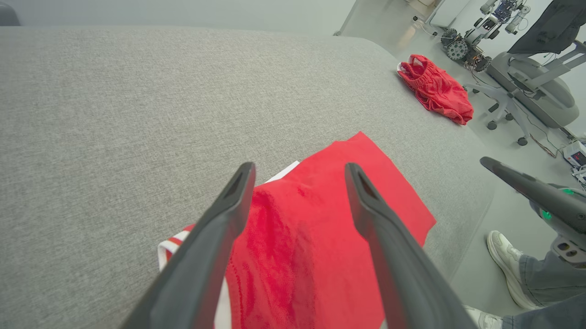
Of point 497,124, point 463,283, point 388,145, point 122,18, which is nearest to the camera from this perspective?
point 388,145

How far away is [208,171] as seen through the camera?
17.8 centimetres

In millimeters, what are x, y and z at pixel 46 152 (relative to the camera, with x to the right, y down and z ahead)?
(-167, -3, 141)

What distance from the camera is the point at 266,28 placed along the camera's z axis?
690 millimetres

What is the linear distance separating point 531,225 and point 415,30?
232.7 centimetres

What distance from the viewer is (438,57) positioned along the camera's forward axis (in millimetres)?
2239

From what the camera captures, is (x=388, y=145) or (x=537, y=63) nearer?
(x=388, y=145)

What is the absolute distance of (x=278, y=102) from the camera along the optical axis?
26.0cm

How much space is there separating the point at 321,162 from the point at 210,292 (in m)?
0.141

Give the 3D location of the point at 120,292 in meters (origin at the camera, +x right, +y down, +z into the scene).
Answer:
(-0.098, 0.077, 0.120)

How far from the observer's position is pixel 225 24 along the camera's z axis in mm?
607

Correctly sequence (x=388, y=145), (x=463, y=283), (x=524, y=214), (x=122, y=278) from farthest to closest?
(x=524, y=214) → (x=463, y=283) → (x=388, y=145) → (x=122, y=278)

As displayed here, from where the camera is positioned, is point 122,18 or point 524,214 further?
point 524,214

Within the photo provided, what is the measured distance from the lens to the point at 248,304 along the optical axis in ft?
0.369

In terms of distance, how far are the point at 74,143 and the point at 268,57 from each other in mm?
247

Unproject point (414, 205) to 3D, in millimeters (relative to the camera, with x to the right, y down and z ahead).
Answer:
(124, 50, 226)

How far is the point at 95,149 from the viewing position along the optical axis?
0.155 meters

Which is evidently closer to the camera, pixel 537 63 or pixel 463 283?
pixel 463 283

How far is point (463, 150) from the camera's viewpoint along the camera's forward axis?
417 millimetres

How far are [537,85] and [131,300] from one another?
206.2 centimetres

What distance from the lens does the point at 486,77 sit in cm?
223.5

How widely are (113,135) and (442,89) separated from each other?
1.742ft

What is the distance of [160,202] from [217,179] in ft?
0.137
